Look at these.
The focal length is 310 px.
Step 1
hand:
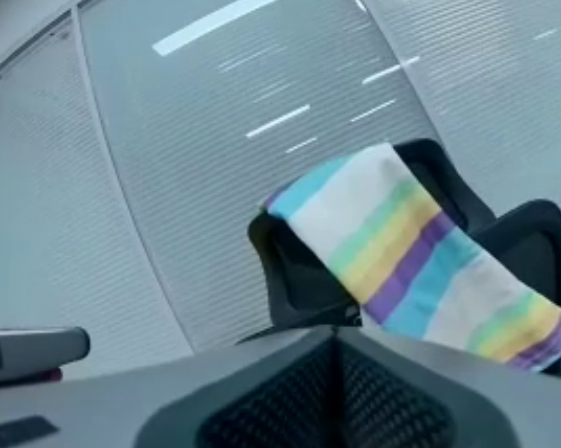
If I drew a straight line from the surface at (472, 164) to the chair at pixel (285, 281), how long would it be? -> 786 mm
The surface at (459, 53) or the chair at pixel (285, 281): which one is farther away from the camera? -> the surface at (459, 53)
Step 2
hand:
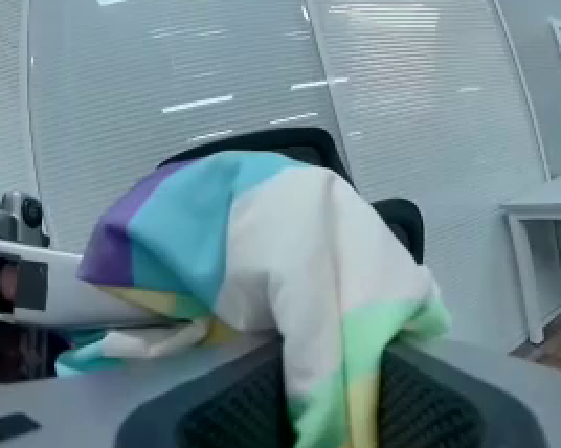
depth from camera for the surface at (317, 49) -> 1040 mm
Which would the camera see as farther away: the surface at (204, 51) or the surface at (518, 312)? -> the surface at (518, 312)
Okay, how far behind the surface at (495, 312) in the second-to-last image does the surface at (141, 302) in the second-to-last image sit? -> 818 mm
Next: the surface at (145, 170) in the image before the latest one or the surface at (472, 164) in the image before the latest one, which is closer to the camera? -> the surface at (472, 164) in the image before the latest one
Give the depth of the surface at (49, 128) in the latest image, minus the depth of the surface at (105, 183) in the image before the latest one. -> -148 mm
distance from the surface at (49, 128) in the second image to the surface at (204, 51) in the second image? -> 583 mm
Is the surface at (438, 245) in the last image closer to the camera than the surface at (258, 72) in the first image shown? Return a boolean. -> false
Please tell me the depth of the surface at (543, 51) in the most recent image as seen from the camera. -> 1211 mm
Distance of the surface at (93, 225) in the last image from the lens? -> 986 mm
